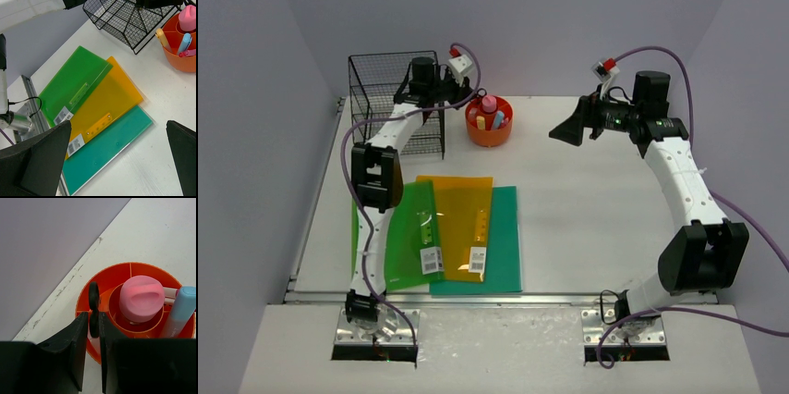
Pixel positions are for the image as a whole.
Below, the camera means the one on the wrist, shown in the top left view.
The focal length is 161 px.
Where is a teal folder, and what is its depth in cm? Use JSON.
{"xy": [110, 151], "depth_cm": 45.1}
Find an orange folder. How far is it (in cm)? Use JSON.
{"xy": [110, 102], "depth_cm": 51.4}
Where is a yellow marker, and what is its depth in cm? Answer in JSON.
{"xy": [162, 38], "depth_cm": 37.4}
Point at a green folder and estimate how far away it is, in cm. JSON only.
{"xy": [75, 81], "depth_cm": 62.8}
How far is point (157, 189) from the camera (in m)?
0.378
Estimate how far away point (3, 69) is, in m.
0.403
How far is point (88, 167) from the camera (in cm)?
46.1
